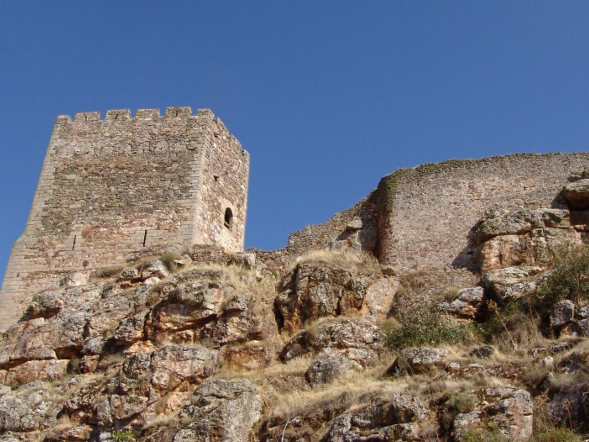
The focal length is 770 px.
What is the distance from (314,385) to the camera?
13.1 m

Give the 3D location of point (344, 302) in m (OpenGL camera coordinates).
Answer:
(1.03, -1.67, -15.69)

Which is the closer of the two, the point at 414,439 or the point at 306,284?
the point at 414,439

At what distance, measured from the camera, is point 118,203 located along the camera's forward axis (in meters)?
20.4

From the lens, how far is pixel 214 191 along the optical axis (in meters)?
21.0

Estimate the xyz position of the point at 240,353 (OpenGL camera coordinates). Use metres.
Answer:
(-1.01, -2.50, -14.56)

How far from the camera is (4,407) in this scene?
47.6ft

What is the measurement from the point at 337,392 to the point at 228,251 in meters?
7.31

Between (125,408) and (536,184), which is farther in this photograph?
(536,184)

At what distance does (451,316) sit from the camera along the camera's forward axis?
14.8 m

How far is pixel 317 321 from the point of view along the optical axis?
1524cm

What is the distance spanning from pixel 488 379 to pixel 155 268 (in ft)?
29.7

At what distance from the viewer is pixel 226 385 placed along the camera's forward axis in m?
12.9

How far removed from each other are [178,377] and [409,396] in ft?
15.9

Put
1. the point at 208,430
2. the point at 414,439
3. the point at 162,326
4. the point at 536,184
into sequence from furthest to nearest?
the point at 536,184
the point at 162,326
the point at 208,430
the point at 414,439

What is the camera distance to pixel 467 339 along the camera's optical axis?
13.8 meters

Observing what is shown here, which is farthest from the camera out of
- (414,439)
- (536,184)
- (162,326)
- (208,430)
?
(536,184)

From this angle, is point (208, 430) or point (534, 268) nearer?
point (208, 430)

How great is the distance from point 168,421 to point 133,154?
402 inches

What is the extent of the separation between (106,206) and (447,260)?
8992 millimetres

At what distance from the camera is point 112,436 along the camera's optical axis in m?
13.0

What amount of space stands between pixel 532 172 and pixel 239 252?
7.51 meters

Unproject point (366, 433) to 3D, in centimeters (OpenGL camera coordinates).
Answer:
(98, -287, -1031)
